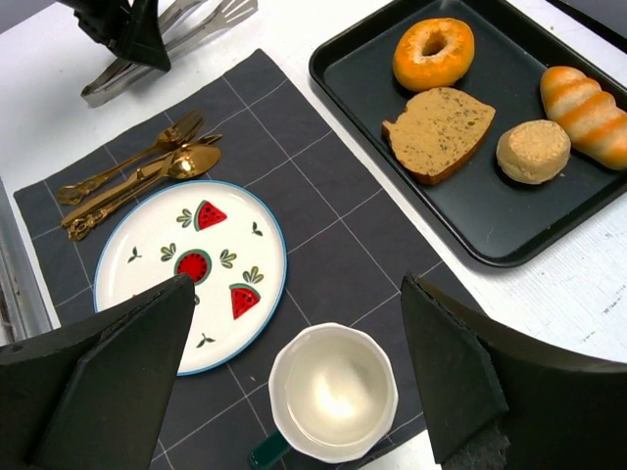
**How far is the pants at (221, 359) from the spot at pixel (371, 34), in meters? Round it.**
This photo doesn't show any pants.

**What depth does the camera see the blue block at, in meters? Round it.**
The camera can't see the blue block from here.

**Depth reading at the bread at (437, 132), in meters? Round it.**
Its depth is about 0.40 m.

